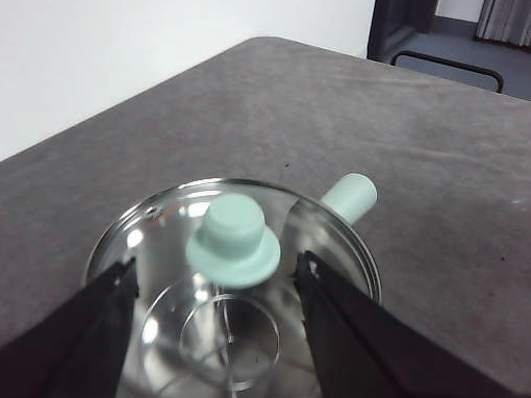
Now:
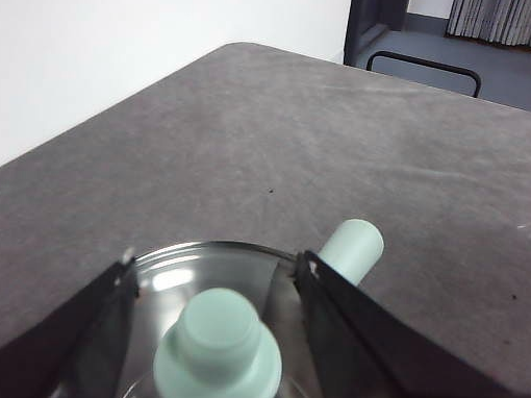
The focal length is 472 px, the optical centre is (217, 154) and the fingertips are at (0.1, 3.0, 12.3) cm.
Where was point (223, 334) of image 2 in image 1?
[239, 219]
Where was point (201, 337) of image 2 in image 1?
[222, 220]
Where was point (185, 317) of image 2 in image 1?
[210, 210]
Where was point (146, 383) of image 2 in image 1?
[179, 290]
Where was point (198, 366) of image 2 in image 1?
[219, 243]
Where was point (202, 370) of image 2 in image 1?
[222, 247]
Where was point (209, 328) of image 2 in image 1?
[228, 215]
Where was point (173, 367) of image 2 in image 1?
[200, 250]
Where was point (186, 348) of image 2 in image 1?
[210, 230]
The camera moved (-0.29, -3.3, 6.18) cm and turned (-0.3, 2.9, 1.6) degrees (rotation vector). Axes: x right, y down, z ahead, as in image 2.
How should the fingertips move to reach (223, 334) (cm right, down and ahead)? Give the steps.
Match in image 1: (239, 219)
Lens distortion: small
Without the rotation = (239, 219) rotated by (0.3, -2.9, -1.6) degrees = (217, 216)
Disparity in y = 216 - 334 = -118 px
Pixels from centre = 216 - 154 = 62 px
Depth = (focal length * move down - pixels from centre * move ahead) / disparity = (472 * (-3.3) - 62 * 6.18) / (-118) = (-1557.6 - 383.16) / (-118) = -1940.76 / (-118) = 16.4 cm
Right of the camera = (x - centre x) * depth / focal length = (223 - 217) * 16.4 / 472 = 0.2 cm
Down from the camera = (y - centre y) * depth / focal length = (334 - 154) * 16.4 / 472 = 6.3 cm
From the fingertips = (right, down, depth) - fingertips = (0.2, 6.3, 16.4) - (0.1, 3.0, 12.3) = (0.1, 3.3, 4.1) cm
Would closing now pinch that exact spot? no
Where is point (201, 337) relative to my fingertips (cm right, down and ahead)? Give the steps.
Match in image 1: (222, 220)
Lens distortion: small
Without the rotation = (222, 220) rotated by (0.3, -2.9, -1.6) degrees = (200, 218)
Disparity in y = 218 - 337 = -119 px
Pixels from centre = 218 - 154 = 64 px
Depth = (focal length * move down - pixels from centre * move ahead) / disparity = (472 * (-3.3) - 64 * 6.18) / (-119) = (-1557.6 - 395.52) / (-119) = -1953.12 / (-119) = 16.4 cm
Right of the camera = (x - centre x) * depth / focal length = (201 - 217) * 16.4 / 472 = -0.6 cm
Down from the camera = (y - centre y) * depth / focal length = (337 - 154) * 16.4 / 472 = 6.4 cm
From the fingertips = (right, down, depth) - fingertips = (-0.6, 6.4, 16.4) - (0.1, 3.0, 12.3) = (-0.7, 3.4, 4.1) cm
Would closing now pinch that exact spot? no
